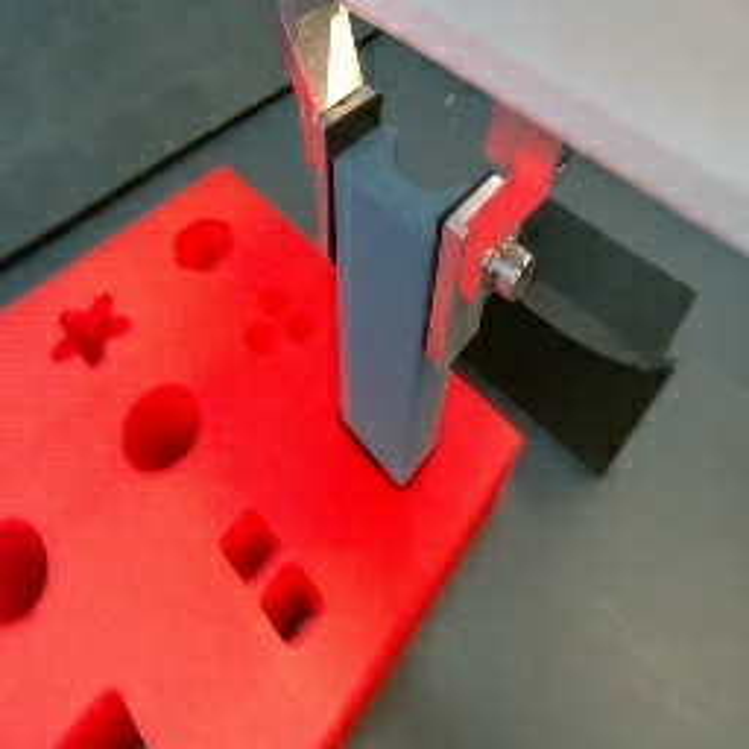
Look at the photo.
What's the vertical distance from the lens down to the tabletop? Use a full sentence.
The lens's height over the tabletop is 0.225 m.
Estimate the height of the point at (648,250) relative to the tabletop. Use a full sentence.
Measured up from the tabletop, the point at (648,250) is at 0.000 m.
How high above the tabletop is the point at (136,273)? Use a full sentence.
The point at (136,273) is 0.048 m above the tabletop.
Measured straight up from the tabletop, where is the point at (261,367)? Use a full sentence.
The point at (261,367) is 0.048 m above the tabletop.
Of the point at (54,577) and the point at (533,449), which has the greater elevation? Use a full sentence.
The one that's higher is the point at (54,577).
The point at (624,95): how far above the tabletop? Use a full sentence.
Relative to the tabletop, the height of the point at (624,95) is 0.193 m.
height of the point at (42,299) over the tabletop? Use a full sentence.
The point at (42,299) is 0.048 m above the tabletop.
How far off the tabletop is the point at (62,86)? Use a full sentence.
Measured up from the tabletop, the point at (62,86) is at 0.054 m.
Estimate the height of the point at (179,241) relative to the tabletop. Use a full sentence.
Relative to the tabletop, the height of the point at (179,241) is 0.045 m.
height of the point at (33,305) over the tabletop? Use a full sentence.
Relative to the tabletop, the height of the point at (33,305) is 0.047 m.
